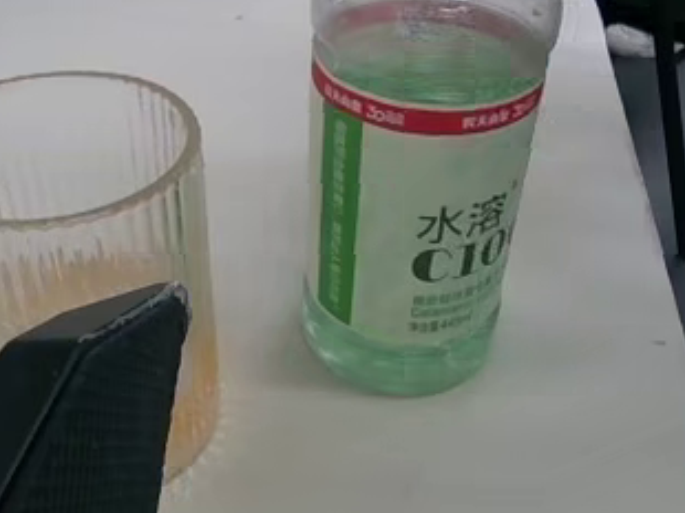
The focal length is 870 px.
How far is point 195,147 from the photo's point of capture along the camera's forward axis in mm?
207

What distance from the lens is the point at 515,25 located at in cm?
21.3

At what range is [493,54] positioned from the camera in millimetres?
214

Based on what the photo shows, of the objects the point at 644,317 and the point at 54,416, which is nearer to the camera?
the point at 54,416

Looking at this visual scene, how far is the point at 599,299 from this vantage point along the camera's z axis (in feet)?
1.007

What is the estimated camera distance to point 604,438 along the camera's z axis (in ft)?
0.849

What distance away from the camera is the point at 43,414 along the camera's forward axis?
0.069m

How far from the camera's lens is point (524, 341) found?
29.0 cm

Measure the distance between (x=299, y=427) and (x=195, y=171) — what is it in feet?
0.302

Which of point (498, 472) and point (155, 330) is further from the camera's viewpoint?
point (498, 472)

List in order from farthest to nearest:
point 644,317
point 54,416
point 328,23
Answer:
1. point 644,317
2. point 328,23
3. point 54,416

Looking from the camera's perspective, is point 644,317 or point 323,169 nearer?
point 323,169

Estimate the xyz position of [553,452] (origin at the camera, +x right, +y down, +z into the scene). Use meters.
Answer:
(0.062, 0.057, 0.255)

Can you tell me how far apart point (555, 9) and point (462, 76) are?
0.031 meters

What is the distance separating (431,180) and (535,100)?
3.6 centimetres

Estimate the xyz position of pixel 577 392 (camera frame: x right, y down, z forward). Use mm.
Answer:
(75, 43, 274)

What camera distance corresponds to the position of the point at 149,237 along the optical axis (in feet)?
0.652

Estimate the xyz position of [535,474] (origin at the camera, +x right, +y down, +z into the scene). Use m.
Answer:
(0.056, 0.062, 0.250)

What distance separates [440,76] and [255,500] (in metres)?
0.124

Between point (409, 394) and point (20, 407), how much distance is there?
210mm

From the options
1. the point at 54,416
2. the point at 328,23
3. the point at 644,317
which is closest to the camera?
the point at 54,416

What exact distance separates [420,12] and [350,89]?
0.026 metres

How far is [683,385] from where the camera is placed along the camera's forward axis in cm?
27.5
